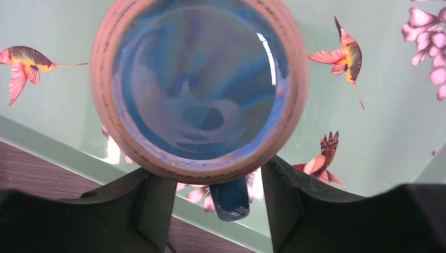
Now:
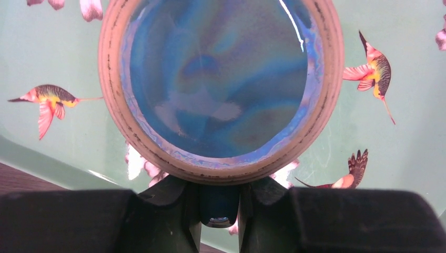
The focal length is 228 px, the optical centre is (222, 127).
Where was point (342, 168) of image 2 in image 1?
[315, 149]
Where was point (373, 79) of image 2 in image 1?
[345, 64]
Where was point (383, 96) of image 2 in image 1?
[354, 81]
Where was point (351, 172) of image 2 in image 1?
[322, 153]
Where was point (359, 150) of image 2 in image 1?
[331, 132]
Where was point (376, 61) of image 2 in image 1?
[349, 47]
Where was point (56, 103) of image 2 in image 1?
[30, 66]
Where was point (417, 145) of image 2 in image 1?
[382, 130]
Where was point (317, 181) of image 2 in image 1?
[291, 160]
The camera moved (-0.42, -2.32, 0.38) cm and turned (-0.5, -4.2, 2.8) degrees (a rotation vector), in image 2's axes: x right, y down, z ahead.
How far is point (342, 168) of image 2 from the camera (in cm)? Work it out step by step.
Same point in image 1: (315, 149)
Lens distortion: small
With the camera's turn undone = (315, 149) rotated by (0.5, 4.2, -2.8) degrees = (336, 143)
Parallax in y = 143 - 168 = -25 px
Pixels from centre = 143 - 127 = 16 px
Depth = (focal length * move down - pixels from centre * move ahead) / parallax = (228 * (-2.32) - 16 * 0.38) / (-25) = (-528.96 - 6.08) / (-25) = -535.04 / (-25) = 21.4 cm
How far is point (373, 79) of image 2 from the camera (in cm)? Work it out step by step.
Same point in image 1: (345, 64)
Lens distortion: small
With the camera's turn undone = (345, 64) rotated by (0.5, 4.2, -2.8) degrees = (364, 52)
Parallax in y = 52 - 79 = -27 px
Pixels from centre = 52 - 127 = -75 px
Depth = (focal length * move down - pixels from centre * move ahead) / parallax = (228 * (-2.32) - (-75) * 0.38) / (-27) = (-528.96 - (-28.5)) / (-27) = -500.46 / (-27) = 18.5 cm
